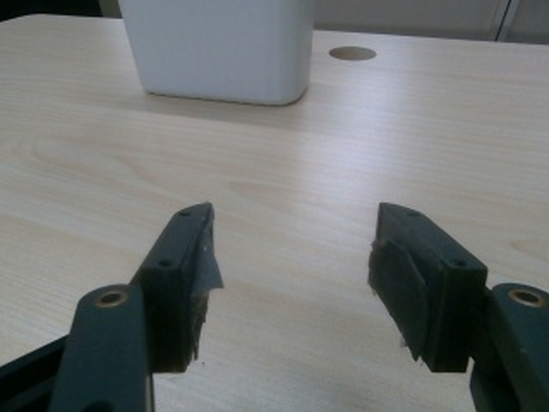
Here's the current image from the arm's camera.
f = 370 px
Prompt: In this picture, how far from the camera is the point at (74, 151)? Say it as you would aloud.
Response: Twenty-five centimetres.

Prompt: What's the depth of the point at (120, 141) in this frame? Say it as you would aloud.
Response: Twenty-six centimetres.

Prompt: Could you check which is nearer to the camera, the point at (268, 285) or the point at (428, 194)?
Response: The point at (268, 285).

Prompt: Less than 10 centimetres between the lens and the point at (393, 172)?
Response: No.

